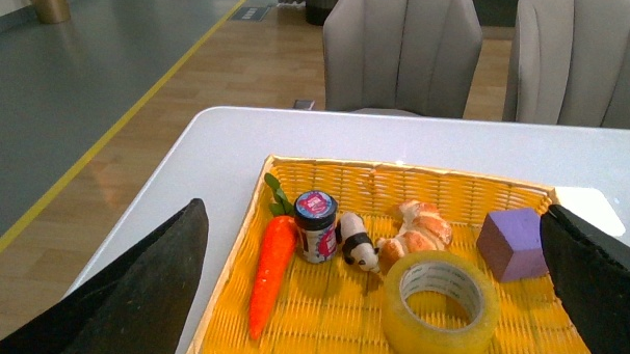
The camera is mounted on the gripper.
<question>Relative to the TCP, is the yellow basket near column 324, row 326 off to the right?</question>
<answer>No</answer>
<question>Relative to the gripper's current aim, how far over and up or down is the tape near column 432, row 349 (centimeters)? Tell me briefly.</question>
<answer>It needs 8.2cm right and 28.8cm down.</answer>
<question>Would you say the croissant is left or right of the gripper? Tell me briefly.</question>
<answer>Right, I think.</answer>
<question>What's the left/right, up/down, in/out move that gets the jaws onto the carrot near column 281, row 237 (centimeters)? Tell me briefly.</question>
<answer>Travel 6.7cm left, 27.9cm down and 27.6cm forward.</answer>
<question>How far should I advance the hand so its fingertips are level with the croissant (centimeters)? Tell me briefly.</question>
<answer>About 28.2cm.</answer>
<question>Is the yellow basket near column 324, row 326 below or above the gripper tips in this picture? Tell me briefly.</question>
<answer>The yellow basket near column 324, row 326 appears below the gripper tips in the picture.</answer>
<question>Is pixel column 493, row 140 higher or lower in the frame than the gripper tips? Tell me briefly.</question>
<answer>In the frame, pixel column 493, row 140 appears higher than the gripper tips.</answer>
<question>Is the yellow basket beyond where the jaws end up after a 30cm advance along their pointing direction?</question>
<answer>No</answer>
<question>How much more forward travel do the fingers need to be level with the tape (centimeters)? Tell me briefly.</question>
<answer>14.5cm or so.</answer>
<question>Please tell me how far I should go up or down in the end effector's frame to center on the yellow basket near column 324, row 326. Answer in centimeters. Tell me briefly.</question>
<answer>Shift 32.5cm down.</answer>
